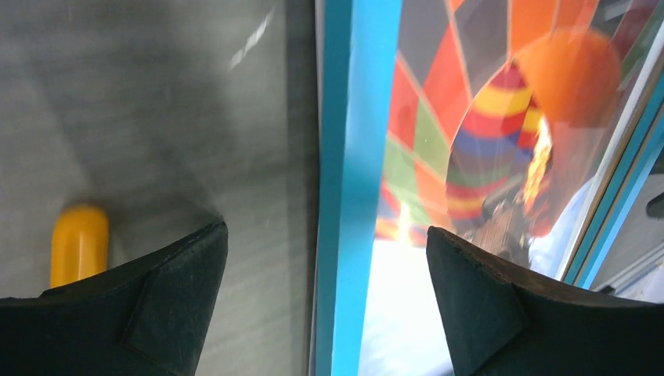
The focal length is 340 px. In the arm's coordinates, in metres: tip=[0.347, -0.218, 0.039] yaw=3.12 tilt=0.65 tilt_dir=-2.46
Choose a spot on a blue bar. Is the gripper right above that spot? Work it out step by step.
Blue bar: pixel (646, 141)
Where the gripper would land: (315, 220)
Error right in the image ≈ 0.342 m
Error up in the image ≈ -0.018 m, ignoring height (the point only appears above the landing spot because of the viewpoint)
Image right, in the arm's axes = (cos(yaw), sin(yaw)) = (cos(3.12), sin(3.12)) = (-1.000, 0.022)
Image up, in the arm's axes = (-sin(yaw), cos(yaw)) = (-0.022, -1.000)
Move = error right × image right + error up × image up = 0.342 × (-1.000, 0.022) + (-0.018) × (-0.022, -1.000) = (-0.342, 0.026) m
Goal = tip + move = (0.347, -0.218) + (-0.342, 0.026) = (0.005, -0.192) m
Length of the move = √((-0.342)² + 0.026²) = 0.343 m
Lined up (within 0.02 m)? 0.343 ≥ 0.02, so no
